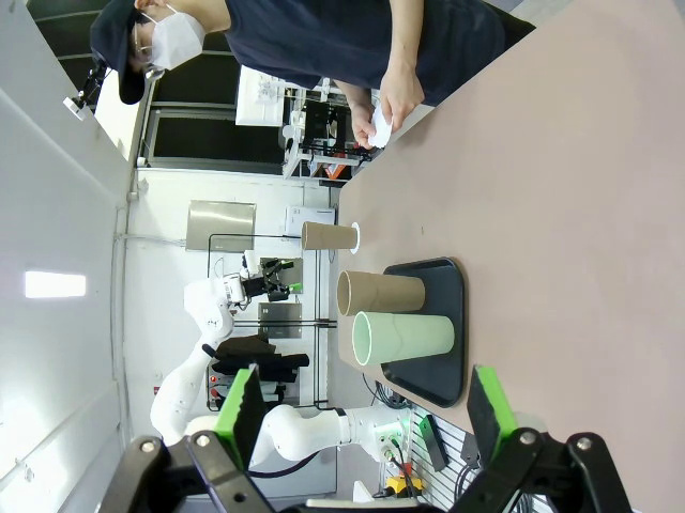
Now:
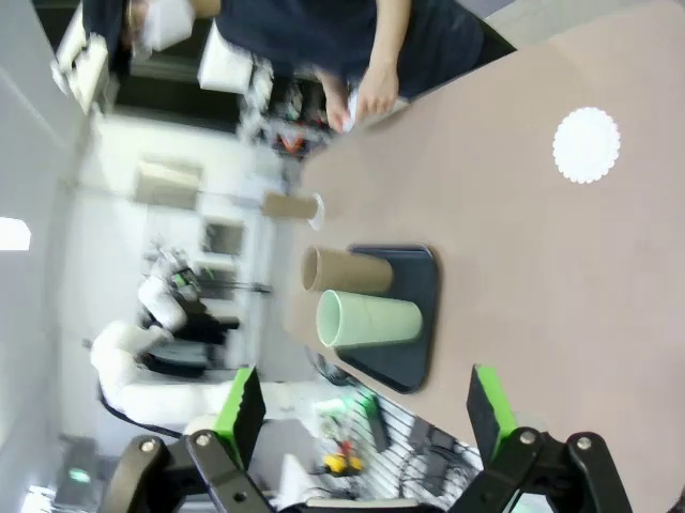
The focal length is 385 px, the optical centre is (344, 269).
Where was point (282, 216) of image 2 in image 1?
[326, 246]
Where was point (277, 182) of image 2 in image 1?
[325, 213]
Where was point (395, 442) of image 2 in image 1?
[452, 460]
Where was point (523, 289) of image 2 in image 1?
[543, 288]
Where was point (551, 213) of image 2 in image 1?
[559, 206]
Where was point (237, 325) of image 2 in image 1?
[307, 362]
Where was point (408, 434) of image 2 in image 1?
[461, 449]
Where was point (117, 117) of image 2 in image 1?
[162, 168]
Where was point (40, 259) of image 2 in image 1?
[102, 309]
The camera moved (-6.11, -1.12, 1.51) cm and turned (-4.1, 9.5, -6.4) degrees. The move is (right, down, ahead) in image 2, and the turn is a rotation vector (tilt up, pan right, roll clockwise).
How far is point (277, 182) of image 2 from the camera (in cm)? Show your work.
Same point in image 1: (325, 213)
Lens distortion: small
With the camera's turn undone = (325, 213) rotated by (4.1, -9.5, 6.4) degrees = (268, 178)
Disparity in x = 268 - 277 = -9 px, too small to triangulate
Depth by eye: about 457.5 cm
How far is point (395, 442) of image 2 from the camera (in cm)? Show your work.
Same point in image 1: (452, 460)
Lens distortion: too large to triangulate
Depth by eye: about 89.7 cm
